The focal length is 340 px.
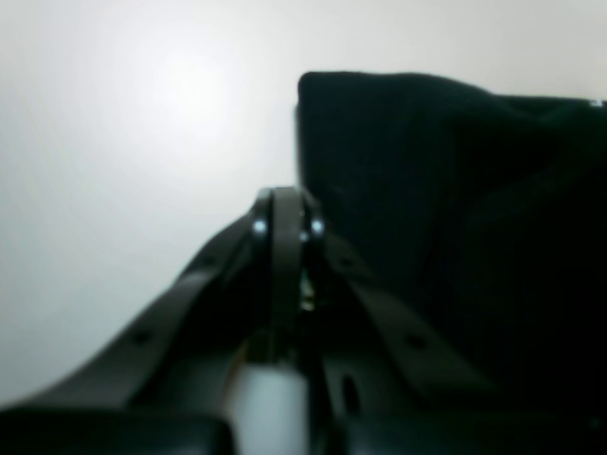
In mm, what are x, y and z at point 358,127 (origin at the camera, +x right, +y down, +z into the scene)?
(22, -41, 143)

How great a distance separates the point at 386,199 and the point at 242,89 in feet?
0.239

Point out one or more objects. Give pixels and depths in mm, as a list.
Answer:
- white worktop (57, 157): 117 mm

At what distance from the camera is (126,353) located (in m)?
0.057

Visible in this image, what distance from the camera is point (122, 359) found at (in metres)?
0.056

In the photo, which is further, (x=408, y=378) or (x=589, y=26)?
(x=589, y=26)

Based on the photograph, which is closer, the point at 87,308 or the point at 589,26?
the point at 87,308

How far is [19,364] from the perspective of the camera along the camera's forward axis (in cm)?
10.5

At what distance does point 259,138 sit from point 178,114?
1.28 inches

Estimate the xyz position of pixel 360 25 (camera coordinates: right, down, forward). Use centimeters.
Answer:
(2.5, -9.0, 15.6)

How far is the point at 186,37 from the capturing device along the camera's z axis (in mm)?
135

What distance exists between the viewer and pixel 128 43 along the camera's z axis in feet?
0.423

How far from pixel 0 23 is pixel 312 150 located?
4.89 inches

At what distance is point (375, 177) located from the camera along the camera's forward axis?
0.463ft

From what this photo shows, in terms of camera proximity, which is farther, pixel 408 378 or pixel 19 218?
pixel 19 218

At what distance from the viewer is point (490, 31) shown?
0.172 metres

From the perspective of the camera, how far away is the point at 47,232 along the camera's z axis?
0.113 meters

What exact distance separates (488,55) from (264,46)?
108 mm
